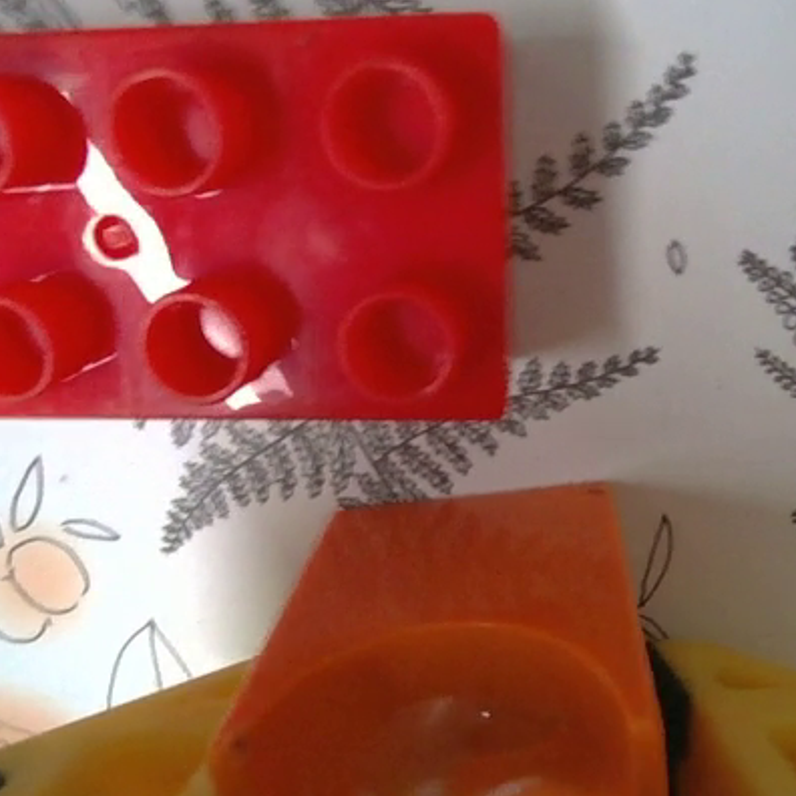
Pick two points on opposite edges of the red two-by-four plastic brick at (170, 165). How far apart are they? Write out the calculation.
Physical span ≈ 3.1 cm
Edge pixels: (170, 29), (170, 417)
Apparent span = 417 - 29 = 388 px
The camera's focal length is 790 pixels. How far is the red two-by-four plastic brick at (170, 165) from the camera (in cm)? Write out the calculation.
Depth = focal length * physical span / apparent span = 790 * 3.1 / 388 = 6.3 cm
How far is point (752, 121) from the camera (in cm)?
7.4
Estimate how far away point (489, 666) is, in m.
0.07
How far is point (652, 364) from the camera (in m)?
0.08
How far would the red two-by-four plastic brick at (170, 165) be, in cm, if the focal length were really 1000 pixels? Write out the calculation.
Depth = focal length * physical span / apparent span = 1000 * 3.1 / 388 = 8.0 cm
